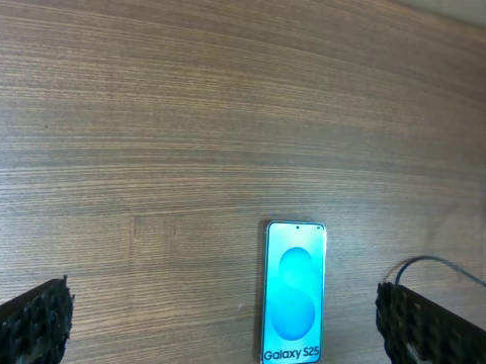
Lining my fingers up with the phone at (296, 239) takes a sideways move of seven centimetres to the right.
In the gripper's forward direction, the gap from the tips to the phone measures twenty-one centimetres.
